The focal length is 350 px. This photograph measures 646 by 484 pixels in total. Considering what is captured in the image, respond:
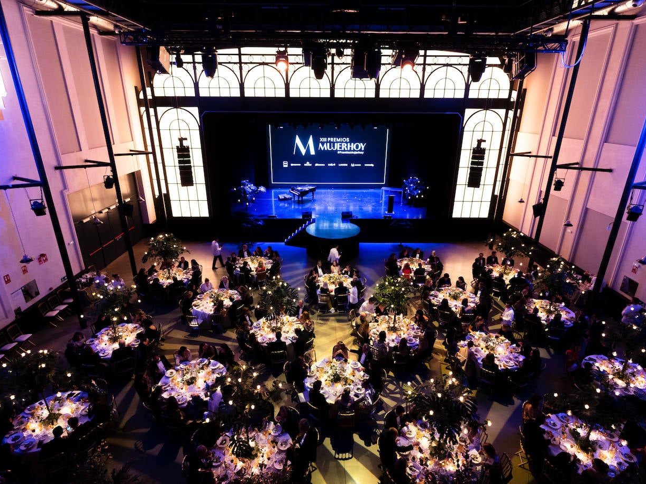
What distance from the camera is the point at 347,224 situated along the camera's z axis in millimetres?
16369

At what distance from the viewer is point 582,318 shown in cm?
935

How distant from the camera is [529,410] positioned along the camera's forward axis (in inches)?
255

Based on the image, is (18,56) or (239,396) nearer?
(239,396)

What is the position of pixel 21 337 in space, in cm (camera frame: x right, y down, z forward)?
(-792, 251, 934)

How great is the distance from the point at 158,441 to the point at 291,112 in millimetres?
13325

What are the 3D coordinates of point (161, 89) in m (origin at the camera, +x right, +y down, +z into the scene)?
(-7.18, -6.80, 15.73)

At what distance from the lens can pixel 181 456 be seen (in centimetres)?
661

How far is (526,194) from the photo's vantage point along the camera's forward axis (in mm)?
15685

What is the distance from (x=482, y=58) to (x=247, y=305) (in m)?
10.6

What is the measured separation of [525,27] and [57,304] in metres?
18.1

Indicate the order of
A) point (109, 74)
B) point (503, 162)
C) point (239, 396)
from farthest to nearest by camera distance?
point (503, 162) → point (109, 74) → point (239, 396)

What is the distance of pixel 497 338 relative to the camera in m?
8.60

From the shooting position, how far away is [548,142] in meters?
14.0

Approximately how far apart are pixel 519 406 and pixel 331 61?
1415 cm

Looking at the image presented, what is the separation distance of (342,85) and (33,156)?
38.2 feet

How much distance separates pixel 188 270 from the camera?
12.5 m

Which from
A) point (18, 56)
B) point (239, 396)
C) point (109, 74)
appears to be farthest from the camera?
point (109, 74)

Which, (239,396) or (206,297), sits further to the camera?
(206,297)

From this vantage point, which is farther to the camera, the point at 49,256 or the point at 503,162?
the point at 503,162

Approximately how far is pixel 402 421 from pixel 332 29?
1392 centimetres

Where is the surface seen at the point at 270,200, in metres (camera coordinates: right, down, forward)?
(-3.00, -2.36, 20.06)

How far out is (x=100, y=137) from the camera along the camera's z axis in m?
13.4
